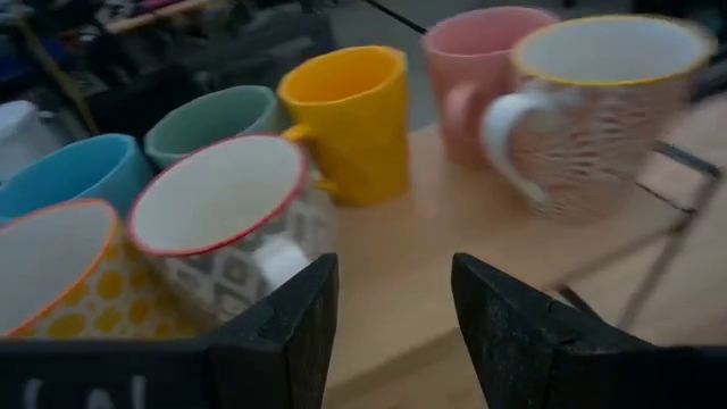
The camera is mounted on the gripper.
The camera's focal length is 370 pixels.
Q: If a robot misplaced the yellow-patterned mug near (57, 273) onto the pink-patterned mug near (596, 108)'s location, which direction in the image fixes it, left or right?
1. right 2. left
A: 2
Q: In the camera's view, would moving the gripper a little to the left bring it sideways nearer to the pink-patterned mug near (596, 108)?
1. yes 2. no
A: 2
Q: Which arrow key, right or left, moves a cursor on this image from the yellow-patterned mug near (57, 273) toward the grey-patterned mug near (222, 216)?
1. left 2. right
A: 2
